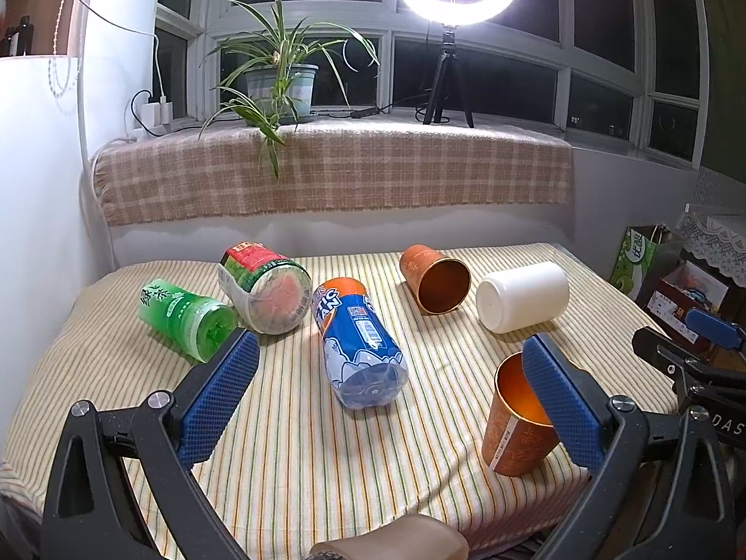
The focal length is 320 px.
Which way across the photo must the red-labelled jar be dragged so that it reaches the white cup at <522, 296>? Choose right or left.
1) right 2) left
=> 1
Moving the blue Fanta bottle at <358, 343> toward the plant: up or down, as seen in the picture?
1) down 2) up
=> 2
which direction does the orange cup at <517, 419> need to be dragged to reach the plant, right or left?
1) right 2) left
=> 2
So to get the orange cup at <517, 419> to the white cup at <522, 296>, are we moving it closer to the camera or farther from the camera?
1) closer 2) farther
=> 2
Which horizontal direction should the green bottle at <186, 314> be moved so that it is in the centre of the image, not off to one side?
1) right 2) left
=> 1
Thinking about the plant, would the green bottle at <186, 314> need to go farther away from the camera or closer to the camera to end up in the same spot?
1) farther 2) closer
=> 1
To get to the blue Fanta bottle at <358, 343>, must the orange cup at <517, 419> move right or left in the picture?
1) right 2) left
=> 2
